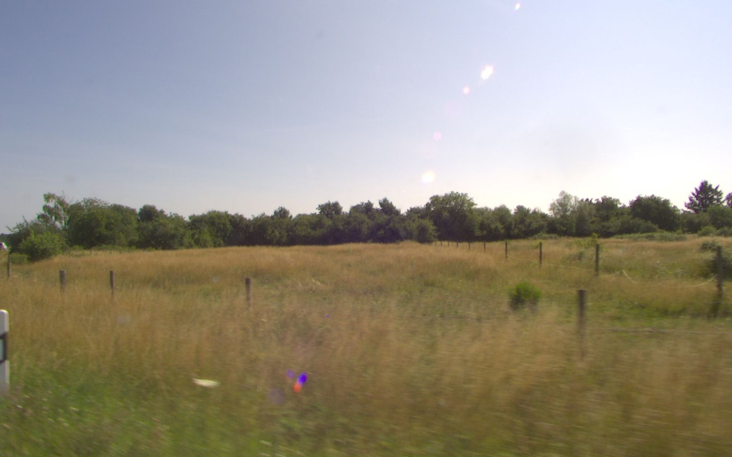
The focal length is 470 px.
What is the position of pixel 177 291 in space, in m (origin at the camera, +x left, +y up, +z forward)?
(8.69, -2.80, 21.59)

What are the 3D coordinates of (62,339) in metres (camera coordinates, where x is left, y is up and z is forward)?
(4.84, -1.70, 7.41)

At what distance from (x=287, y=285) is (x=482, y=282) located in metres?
9.63

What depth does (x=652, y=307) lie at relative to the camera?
13632 mm

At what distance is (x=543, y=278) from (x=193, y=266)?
19930 millimetres

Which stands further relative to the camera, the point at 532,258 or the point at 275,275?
the point at 532,258

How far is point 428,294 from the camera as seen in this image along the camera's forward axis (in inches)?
787

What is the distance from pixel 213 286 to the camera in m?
21.7

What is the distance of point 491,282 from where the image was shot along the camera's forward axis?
22.5 metres

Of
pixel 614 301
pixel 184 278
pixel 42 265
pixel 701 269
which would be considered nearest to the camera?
pixel 614 301

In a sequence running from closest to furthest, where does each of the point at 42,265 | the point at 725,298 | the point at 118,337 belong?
the point at 118,337
the point at 725,298
the point at 42,265

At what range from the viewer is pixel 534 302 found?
14.4 m

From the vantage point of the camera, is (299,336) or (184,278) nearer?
(299,336)

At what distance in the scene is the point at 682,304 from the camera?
42.8 ft

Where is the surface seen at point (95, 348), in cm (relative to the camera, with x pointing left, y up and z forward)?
(367, -157, 630)

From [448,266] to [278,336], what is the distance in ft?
71.6

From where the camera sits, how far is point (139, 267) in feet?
103

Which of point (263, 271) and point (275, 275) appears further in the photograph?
point (263, 271)

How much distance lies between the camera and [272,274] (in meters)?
26.2

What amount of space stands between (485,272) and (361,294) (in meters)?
8.50

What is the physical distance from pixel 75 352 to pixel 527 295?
12.0m

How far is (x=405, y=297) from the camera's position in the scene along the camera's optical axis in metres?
18.1

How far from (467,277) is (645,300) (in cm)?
1195
